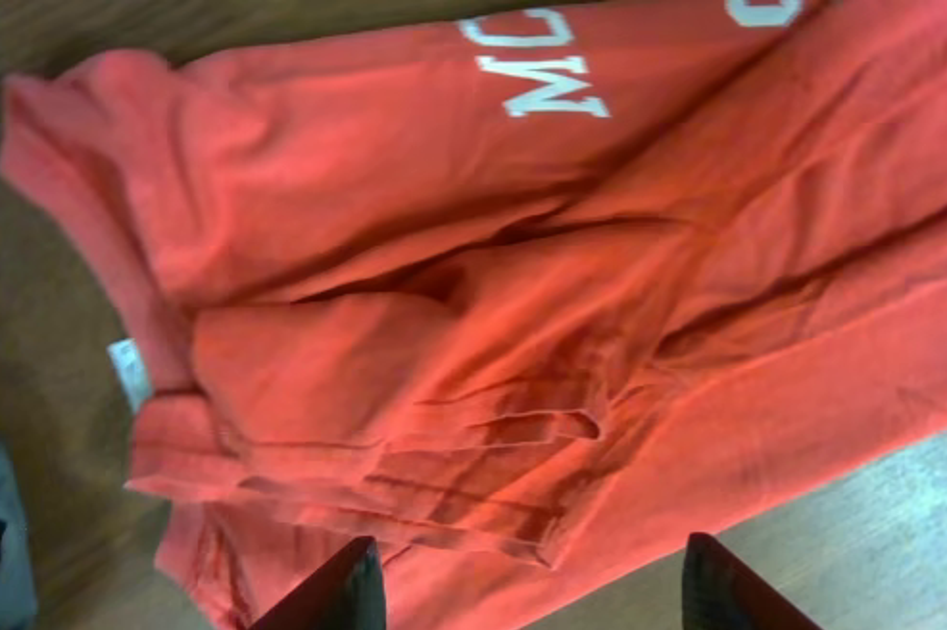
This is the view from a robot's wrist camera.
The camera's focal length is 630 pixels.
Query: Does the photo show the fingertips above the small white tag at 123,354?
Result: no
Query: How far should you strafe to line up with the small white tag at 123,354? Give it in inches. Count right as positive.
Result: -6.7
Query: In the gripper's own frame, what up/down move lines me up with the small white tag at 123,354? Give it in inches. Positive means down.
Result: 1.7
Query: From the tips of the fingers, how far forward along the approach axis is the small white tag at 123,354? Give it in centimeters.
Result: 15.8
